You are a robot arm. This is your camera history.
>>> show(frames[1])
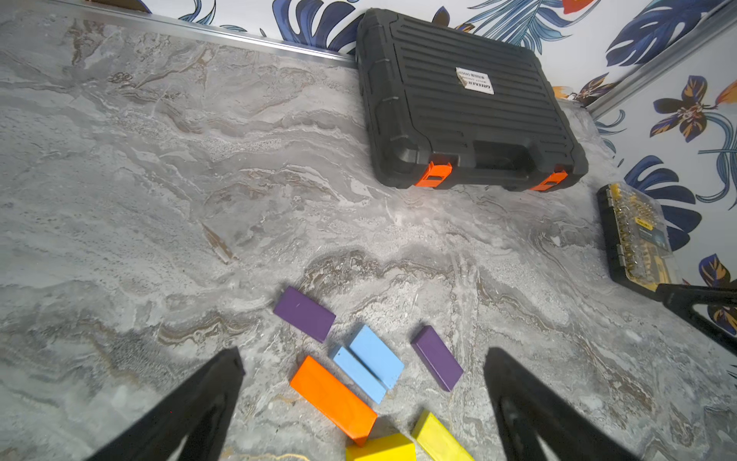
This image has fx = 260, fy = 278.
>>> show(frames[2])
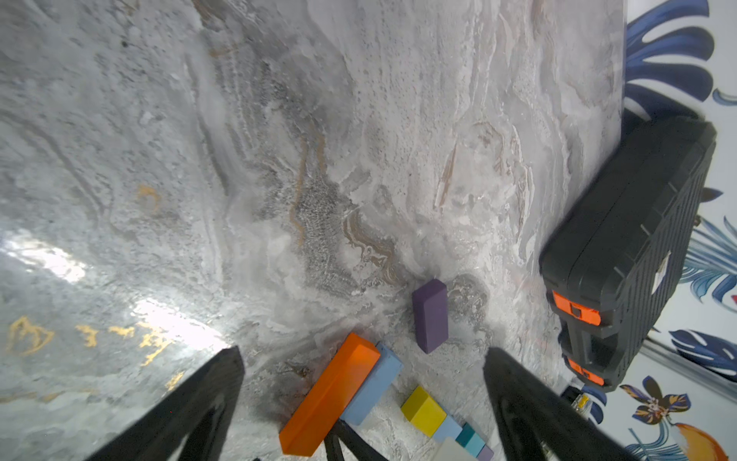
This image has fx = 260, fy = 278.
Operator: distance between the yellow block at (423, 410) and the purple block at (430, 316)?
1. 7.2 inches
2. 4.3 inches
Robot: 2
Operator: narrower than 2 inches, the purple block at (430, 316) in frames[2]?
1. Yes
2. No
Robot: 1
